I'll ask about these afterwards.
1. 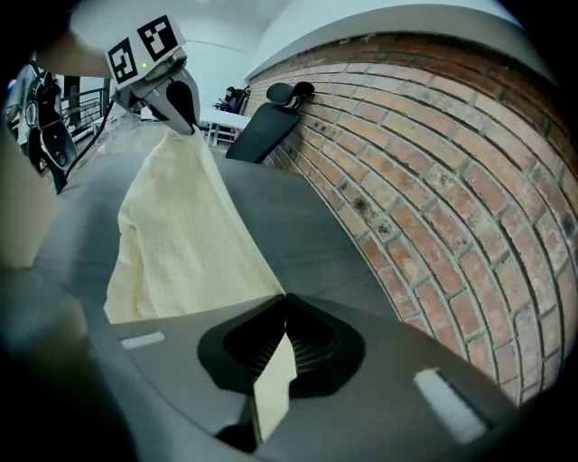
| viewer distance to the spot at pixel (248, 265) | 0.193 m |
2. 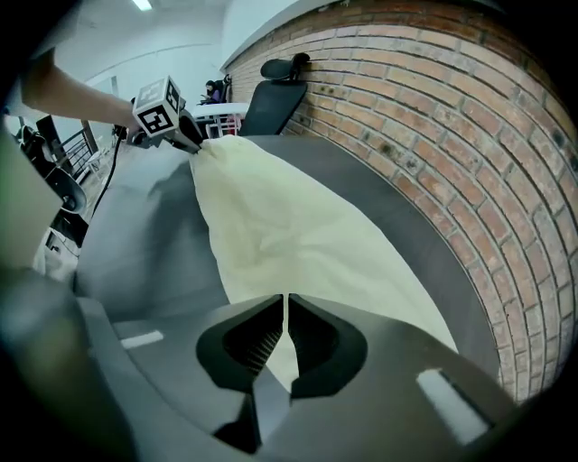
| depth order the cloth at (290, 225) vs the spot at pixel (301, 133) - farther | the spot at pixel (301, 133) |
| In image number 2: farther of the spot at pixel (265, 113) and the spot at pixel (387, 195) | the spot at pixel (265, 113) |
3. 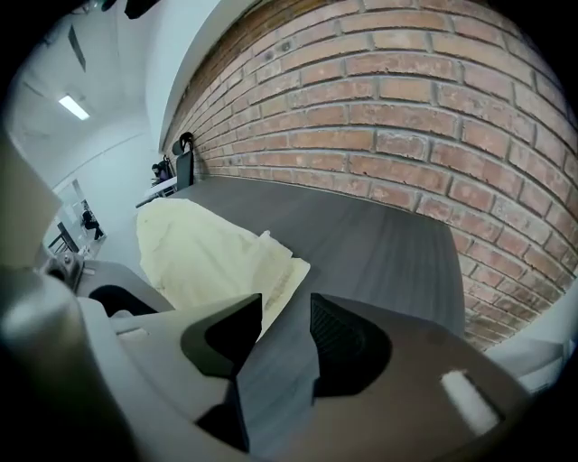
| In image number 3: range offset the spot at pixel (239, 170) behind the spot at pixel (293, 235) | 0.397 m |
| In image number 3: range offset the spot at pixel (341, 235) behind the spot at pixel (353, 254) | 0.038 m |
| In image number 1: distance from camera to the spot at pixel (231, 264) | 0.182 m |
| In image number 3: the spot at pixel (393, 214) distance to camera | 0.263 m |
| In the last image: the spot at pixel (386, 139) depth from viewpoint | 0.225 m |
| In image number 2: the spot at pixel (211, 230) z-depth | 0.172 m |
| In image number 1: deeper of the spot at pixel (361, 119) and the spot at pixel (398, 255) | the spot at pixel (361, 119) |
